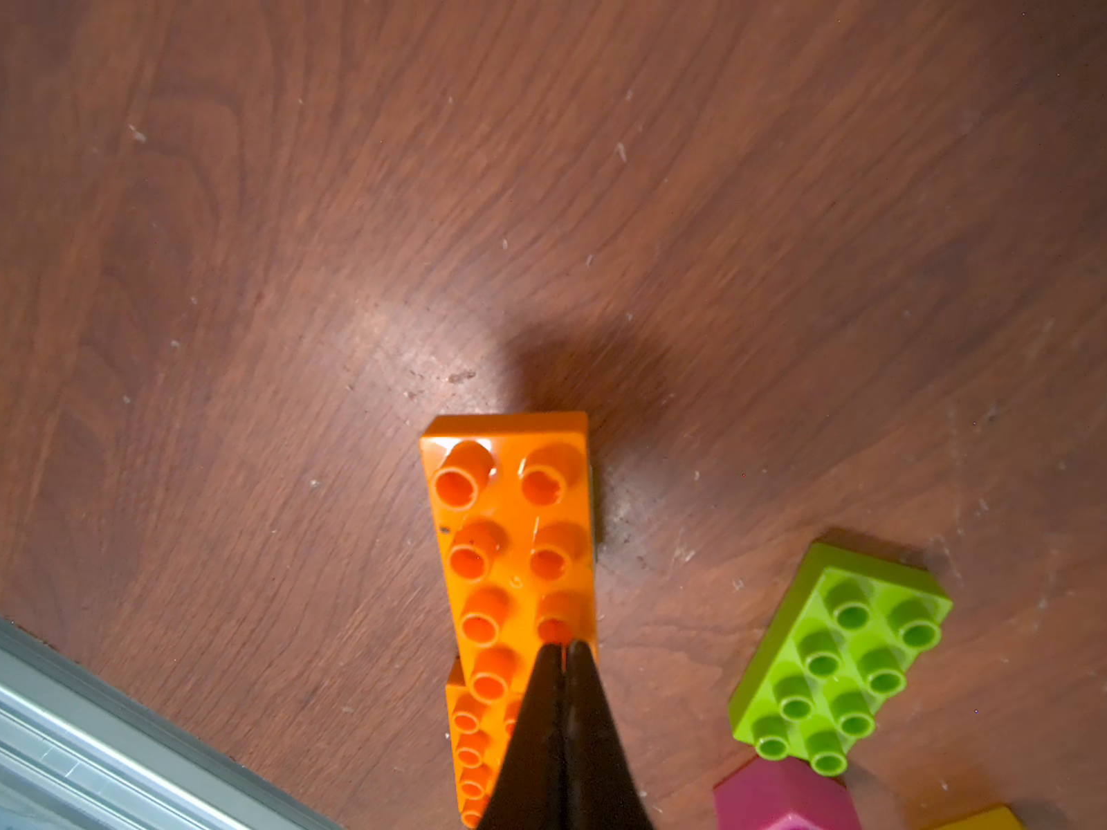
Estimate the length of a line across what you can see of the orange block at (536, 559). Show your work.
True size: about 3.0 cm
Endpoints: (443, 563), (592, 557)
Size in pixels = sqrt((592 - 443)^2 + (563 - 557)^2) = 149 px
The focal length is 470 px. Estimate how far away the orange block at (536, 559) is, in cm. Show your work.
Depth = focal length * true size / size in pixels = 470 * 3.0 / 149 = 9.5 cm
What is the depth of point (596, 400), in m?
0.114
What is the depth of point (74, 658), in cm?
18.1
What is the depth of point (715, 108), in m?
0.089
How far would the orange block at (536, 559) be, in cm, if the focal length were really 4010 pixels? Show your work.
Depth = focal length * true size / size in pixels = 4010 * 3.0 / 149 = 80.7 cm
